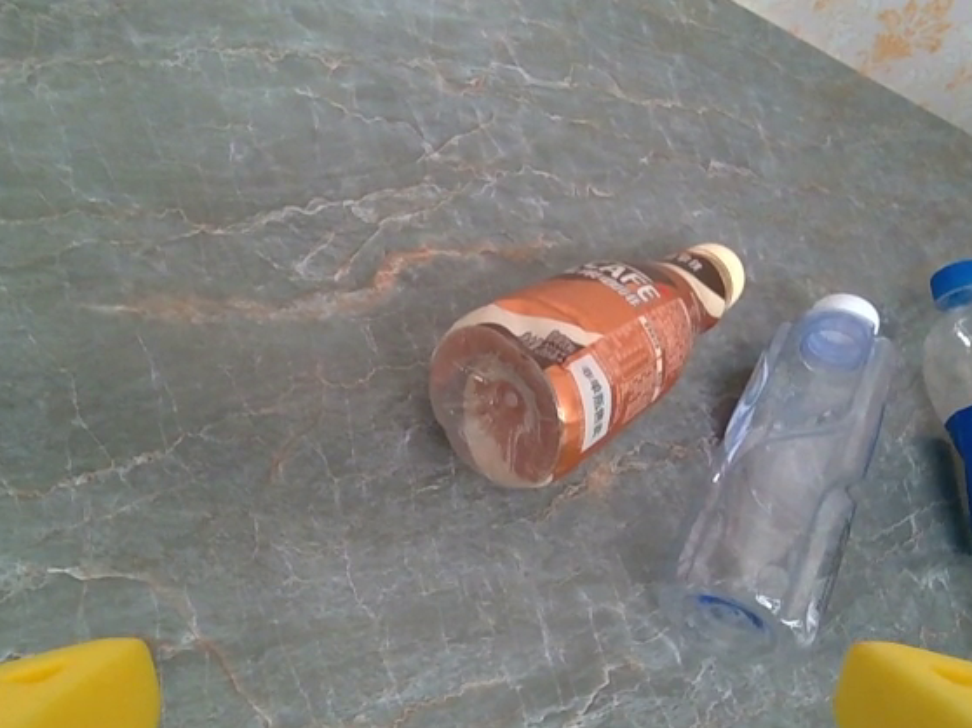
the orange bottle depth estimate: 20 cm.
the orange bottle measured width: 5 cm.
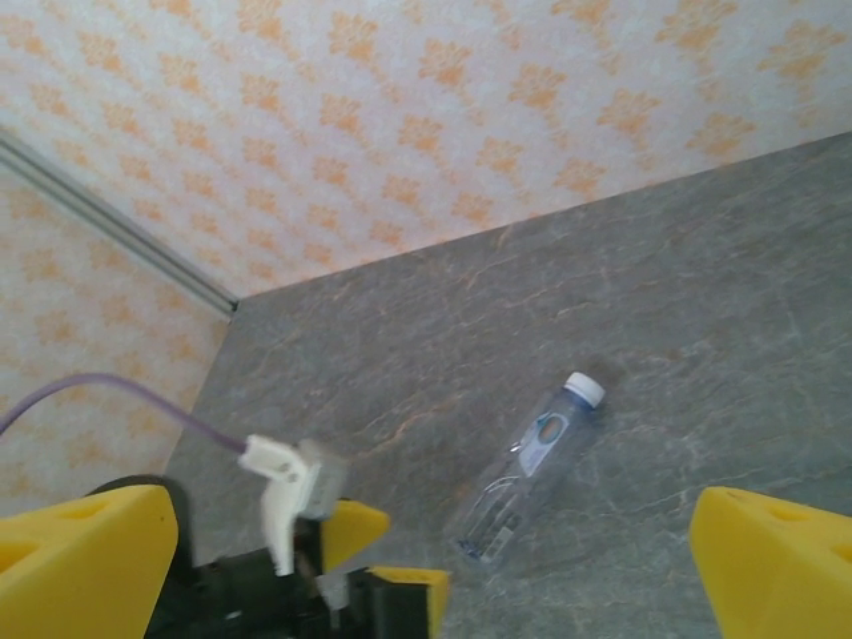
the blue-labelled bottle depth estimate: 42 cm.
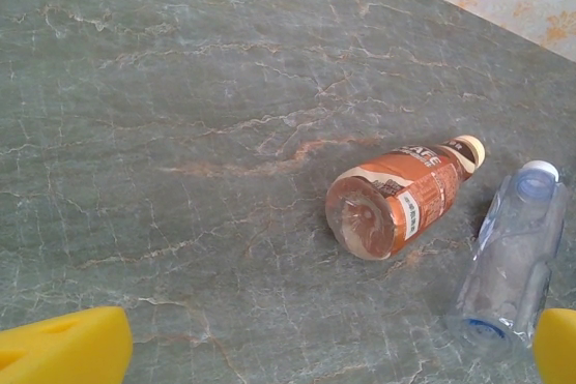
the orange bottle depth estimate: 23 cm.
